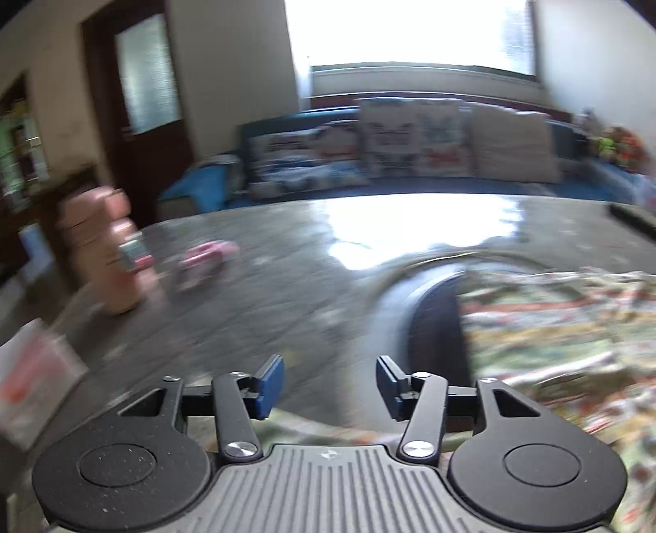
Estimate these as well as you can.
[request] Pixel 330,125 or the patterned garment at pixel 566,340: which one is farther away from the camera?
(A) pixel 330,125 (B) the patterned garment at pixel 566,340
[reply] (A) pixel 330,125
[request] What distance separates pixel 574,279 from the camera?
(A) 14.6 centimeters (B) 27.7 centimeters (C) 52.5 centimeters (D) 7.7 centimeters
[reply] (B) 27.7 centimeters
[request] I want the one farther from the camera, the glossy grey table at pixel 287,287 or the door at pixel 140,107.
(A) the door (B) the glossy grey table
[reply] (A) the door
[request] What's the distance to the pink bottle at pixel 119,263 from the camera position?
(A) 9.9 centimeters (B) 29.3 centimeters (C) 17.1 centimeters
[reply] (B) 29.3 centimeters
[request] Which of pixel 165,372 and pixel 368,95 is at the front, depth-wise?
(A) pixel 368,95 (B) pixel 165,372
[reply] (B) pixel 165,372
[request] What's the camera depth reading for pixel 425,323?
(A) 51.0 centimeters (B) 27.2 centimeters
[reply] (B) 27.2 centimeters
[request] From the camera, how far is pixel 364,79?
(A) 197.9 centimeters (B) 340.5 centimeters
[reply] (A) 197.9 centimeters
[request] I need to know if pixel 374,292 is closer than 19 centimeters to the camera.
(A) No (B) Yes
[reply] (A) No
